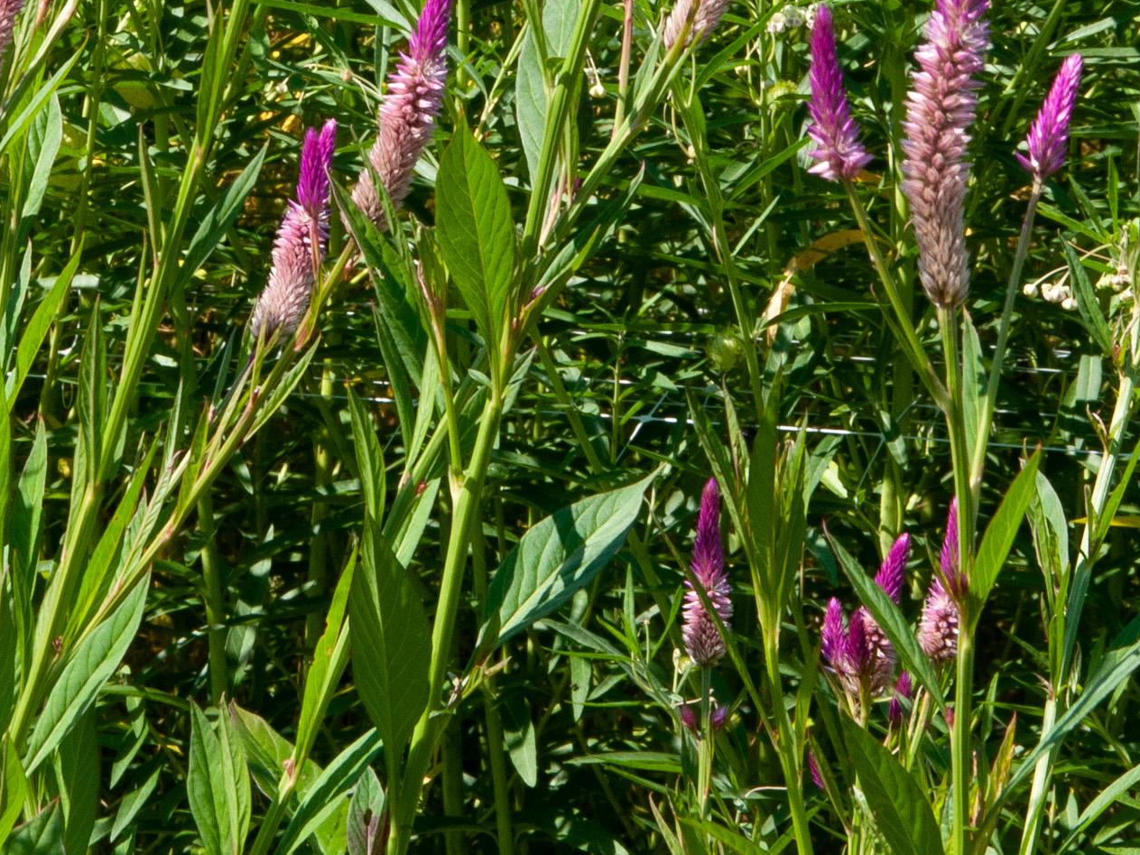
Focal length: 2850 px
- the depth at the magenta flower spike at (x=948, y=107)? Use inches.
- About 31.4 inches
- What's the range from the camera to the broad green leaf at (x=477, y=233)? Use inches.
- About 34.3 inches
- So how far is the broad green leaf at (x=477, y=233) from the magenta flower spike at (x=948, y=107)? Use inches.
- About 6.0 inches
